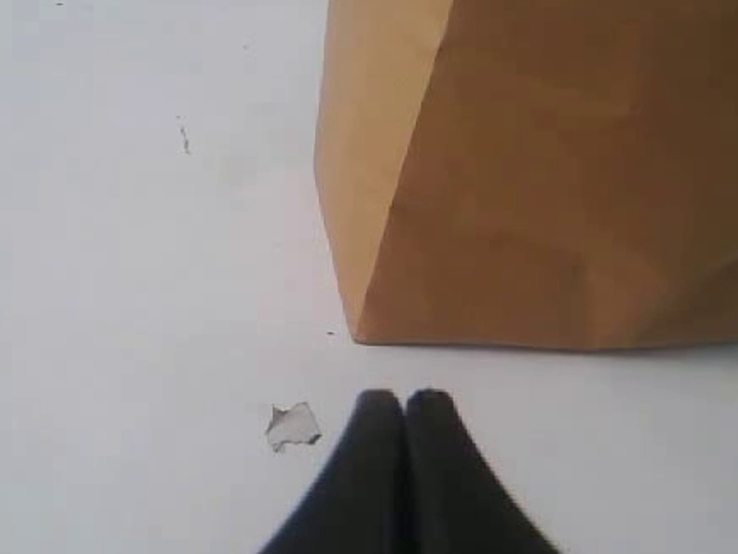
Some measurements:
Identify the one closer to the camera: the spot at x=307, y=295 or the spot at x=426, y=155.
It looks like the spot at x=426, y=155 is nearer.

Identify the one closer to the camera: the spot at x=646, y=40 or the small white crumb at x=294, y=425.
It looks like the spot at x=646, y=40 is nearer.

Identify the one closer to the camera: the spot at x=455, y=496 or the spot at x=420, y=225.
It looks like the spot at x=455, y=496 is nearer.

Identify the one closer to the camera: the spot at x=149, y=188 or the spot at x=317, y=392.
It looks like the spot at x=317, y=392 is nearer.

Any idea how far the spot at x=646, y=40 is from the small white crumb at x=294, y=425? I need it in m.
~0.198 metres

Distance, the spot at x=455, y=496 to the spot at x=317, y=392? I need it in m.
I'd say 0.268 metres.

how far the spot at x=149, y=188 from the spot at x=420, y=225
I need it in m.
It's about 0.182 metres.

